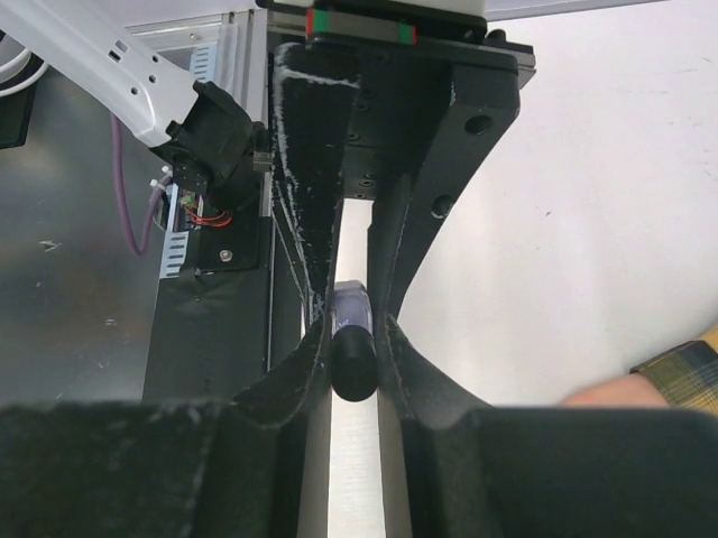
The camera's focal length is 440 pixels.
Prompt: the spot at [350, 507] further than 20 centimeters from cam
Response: yep

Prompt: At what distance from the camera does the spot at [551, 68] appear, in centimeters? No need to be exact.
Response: 54

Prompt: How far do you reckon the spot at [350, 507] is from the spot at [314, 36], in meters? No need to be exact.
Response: 0.39

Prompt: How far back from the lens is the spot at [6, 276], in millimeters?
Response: 517

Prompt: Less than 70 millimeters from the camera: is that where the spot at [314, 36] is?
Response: nope

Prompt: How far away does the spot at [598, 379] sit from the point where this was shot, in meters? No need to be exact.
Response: 0.41

